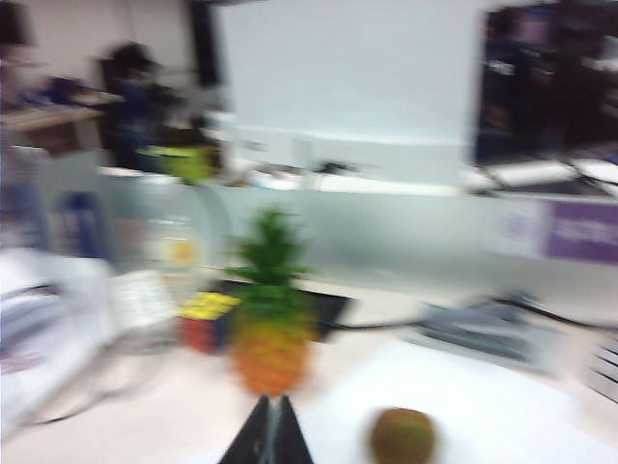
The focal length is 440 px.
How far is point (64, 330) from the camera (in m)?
0.61
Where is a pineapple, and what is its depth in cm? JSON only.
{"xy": [273, 333], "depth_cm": 46.8}
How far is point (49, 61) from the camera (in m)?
2.99
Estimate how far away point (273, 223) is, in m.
0.45
